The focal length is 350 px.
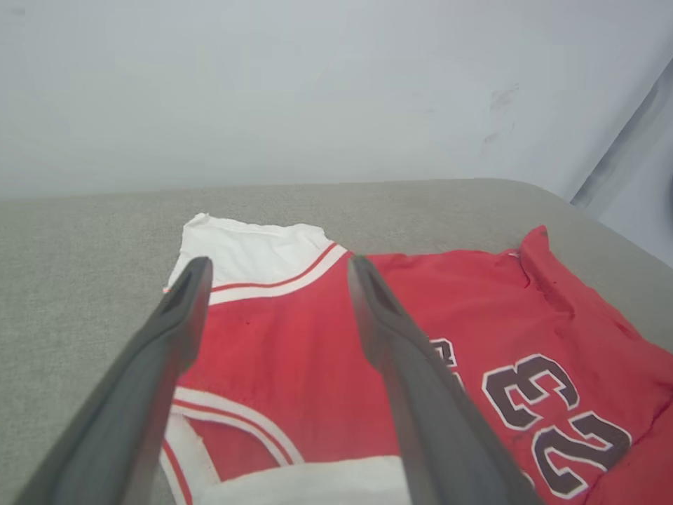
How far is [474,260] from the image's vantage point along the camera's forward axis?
0.362m

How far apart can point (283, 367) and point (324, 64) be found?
1.563ft

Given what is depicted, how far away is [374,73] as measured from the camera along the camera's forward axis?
1.889ft

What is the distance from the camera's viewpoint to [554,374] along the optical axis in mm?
283

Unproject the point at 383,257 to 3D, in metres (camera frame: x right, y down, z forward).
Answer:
(0.044, 0.004, 0.339)

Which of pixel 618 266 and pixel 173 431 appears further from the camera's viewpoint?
pixel 618 266

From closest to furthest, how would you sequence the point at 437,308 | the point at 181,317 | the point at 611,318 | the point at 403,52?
the point at 181,317, the point at 437,308, the point at 611,318, the point at 403,52

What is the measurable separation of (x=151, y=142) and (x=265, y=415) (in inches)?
17.62

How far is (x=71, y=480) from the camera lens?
0.150 feet

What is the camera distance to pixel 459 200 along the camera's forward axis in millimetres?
518

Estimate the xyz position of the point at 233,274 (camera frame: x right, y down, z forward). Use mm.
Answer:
(-85, 18, 278)

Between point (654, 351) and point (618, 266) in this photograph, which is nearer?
point (654, 351)

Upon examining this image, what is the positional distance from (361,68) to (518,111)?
421 millimetres

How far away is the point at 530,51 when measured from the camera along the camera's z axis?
0.693 metres

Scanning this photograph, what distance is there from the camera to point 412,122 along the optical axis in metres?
0.676

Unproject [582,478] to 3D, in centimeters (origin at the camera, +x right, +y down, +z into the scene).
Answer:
(15.1, 13.9, 22.4)

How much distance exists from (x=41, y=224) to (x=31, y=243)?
3.3 centimetres

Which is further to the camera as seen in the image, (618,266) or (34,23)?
(618,266)

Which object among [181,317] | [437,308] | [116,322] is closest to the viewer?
[181,317]

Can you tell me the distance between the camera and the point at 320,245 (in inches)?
12.59

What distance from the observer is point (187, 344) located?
79mm

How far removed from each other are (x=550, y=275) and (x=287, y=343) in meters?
0.270

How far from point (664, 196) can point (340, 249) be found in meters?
1.075
